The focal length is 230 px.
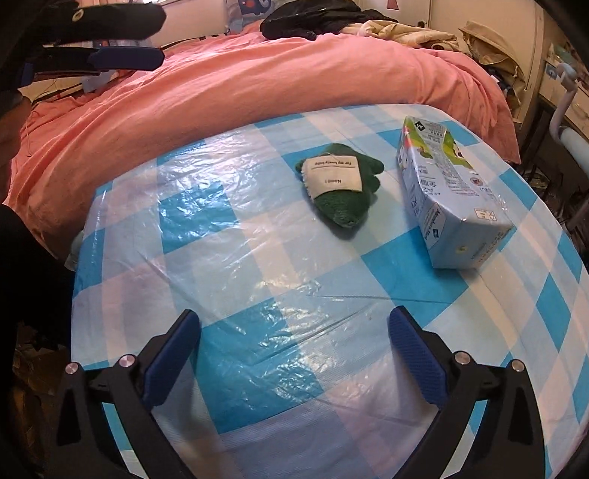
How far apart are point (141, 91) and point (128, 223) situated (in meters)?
0.205

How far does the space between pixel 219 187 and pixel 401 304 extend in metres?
0.149

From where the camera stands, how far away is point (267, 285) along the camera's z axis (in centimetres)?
12.2

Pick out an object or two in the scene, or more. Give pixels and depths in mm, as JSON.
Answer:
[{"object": "white paper label", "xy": [340, 184], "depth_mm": 135}, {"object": "blue-and-white checked plastic tablecloth", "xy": [256, 258], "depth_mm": 132}]

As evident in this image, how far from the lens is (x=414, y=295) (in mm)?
115

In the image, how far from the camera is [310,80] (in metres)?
0.237

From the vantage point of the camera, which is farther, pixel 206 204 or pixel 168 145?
pixel 168 145

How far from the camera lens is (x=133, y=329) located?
103mm

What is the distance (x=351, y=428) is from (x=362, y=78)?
36.8 centimetres

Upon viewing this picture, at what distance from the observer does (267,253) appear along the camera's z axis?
13.4cm

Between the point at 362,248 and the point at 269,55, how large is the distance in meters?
0.379

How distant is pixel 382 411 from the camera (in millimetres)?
80

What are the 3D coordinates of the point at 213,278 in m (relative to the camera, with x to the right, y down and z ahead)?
(-0.046, 0.022, 0.125)

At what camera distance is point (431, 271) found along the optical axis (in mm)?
123

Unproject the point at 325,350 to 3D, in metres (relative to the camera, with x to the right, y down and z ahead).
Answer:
(0.015, 0.053, 0.101)

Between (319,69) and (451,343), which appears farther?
(319,69)

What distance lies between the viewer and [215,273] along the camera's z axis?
0.416 feet

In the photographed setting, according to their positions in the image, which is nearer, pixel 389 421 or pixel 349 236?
pixel 389 421
